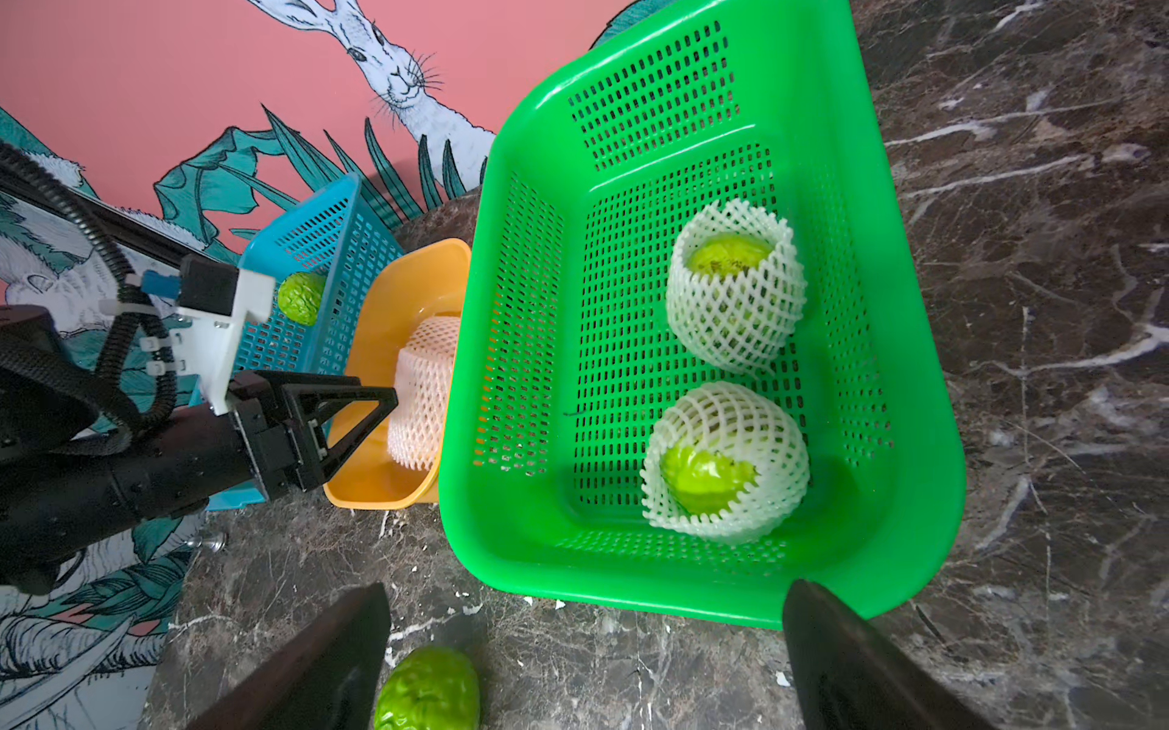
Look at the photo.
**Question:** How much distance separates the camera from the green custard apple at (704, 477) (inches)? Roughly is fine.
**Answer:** approx. 8 in

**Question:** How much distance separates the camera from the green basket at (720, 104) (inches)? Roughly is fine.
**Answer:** approx. 13 in

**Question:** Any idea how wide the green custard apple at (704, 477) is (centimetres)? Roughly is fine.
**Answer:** approx. 4 cm

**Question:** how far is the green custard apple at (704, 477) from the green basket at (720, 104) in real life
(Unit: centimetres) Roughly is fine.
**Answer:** approx. 30 cm

